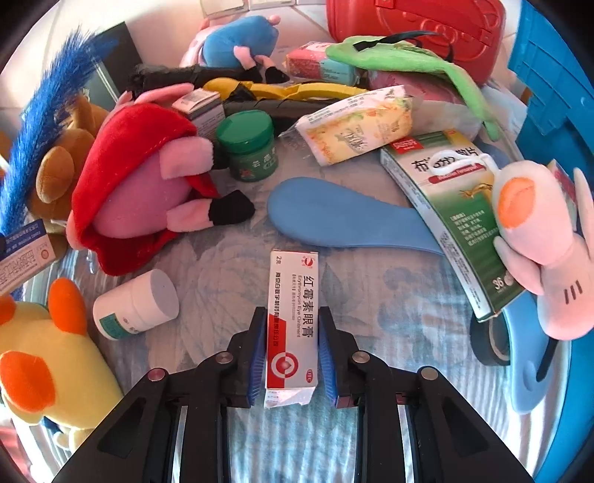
Camera distance of the pale blue cloth located at (222,268)?
approx. 151 millimeters

Give me the range from the camera to the surface at (333,375).
approx. 75 millimeters

the green jar located at (246,145) further from lens than the red-dressed pig plush located at (129,186)
yes

